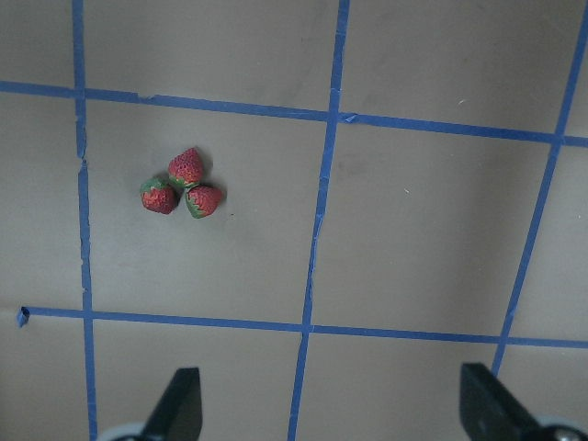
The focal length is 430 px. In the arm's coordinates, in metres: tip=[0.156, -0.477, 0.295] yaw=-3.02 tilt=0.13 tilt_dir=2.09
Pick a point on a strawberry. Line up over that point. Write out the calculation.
Strawberry: at (158, 195)
Spot straight below the gripper: (294, 213)
Gap right in the picture ≈ -0.132 m
Gap up in the picture ≈ 0.028 m
Picture right, in the arm's axes = (cos(yaw), sin(yaw)) = (cos(-3.02), sin(-3.02)) = (-0.993, -0.121)
Picture up, in the arm's axes = (-sin(yaw), cos(yaw)) = (0.121, -0.993)
Move = gap right × picture right + gap up × picture up = -0.132 × (-0.993, -0.121) + 0.028 × (0.121, -0.993) = (0.134, -0.012) m
Goal = tip + move = (0.156, -0.477) + (0.134, -0.012) = (0.290, -0.489) m
Distance to move = √(0.134² + (-0.012)²) = 0.135 m
Lined up before the move (within 0.02 m)? 0.135 ≥ 0.02, so no
